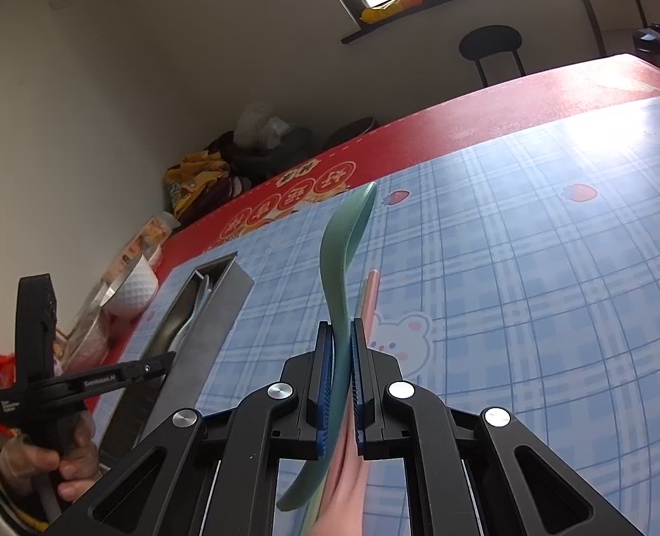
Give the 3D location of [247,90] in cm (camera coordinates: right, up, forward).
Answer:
(-36.8, 77.1, 113.4)

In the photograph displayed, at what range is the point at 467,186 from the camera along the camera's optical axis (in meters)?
0.249

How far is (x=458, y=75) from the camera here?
2.975 ft

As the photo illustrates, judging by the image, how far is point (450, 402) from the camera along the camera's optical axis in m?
0.136

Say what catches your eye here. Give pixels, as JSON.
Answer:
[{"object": "green spoon", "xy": [344, 247]}]

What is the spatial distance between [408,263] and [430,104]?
41.92 inches

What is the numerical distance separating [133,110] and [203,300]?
1.122 meters

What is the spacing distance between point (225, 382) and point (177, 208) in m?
0.817

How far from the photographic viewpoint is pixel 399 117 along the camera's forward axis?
108.8cm

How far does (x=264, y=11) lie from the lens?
87.6 cm

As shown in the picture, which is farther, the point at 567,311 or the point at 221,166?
the point at 221,166

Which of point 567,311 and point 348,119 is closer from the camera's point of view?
point 567,311

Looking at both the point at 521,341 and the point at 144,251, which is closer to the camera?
the point at 521,341

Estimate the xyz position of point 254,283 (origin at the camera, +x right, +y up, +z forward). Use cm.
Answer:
(-8.5, -1.8, 33.8)

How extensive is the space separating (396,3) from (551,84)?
0.822 metres

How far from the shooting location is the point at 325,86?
1068 mm

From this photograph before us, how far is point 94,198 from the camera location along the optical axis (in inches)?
30.61

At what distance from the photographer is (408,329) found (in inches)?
7.25
